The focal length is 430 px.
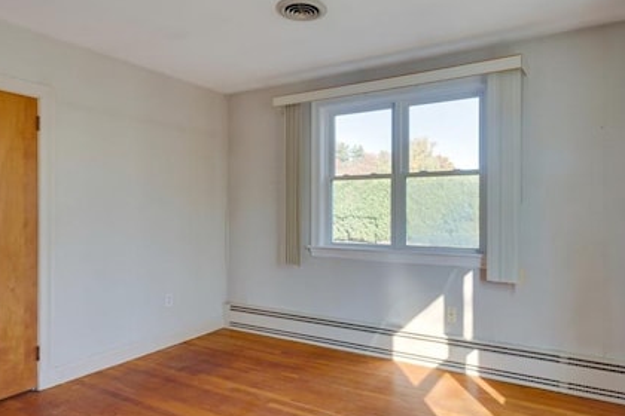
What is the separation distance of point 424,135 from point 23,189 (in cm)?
295

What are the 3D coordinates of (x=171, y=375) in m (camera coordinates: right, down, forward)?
(-1.05, 1.27, 3.34)

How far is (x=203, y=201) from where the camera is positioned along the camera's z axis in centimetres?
438

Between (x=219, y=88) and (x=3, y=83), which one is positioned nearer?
(x=3, y=83)

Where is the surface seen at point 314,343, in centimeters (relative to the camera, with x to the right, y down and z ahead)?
(3, 125, 396)

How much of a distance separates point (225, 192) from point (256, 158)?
53cm

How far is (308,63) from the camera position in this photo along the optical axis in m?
3.64

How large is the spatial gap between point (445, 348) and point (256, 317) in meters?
1.93

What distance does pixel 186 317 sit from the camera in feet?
13.9

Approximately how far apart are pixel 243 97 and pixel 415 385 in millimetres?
3194

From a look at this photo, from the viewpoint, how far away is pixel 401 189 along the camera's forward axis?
3583 millimetres

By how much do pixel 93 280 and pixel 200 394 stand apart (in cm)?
126

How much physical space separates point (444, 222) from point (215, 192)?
235cm

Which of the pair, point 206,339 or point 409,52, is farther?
point 206,339

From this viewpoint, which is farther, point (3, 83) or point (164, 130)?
point (164, 130)

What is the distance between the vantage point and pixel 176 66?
3775 millimetres

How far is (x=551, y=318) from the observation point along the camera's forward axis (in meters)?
2.88

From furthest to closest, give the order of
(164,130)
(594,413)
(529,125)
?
(164,130)
(529,125)
(594,413)

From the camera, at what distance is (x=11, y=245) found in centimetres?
301

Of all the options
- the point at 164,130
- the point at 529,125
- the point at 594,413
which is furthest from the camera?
the point at 164,130

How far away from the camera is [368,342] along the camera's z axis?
367 centimetres

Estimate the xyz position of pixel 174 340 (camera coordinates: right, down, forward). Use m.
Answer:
(-1.26, 1.23, 4.09)

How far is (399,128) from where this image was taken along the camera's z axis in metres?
3.59
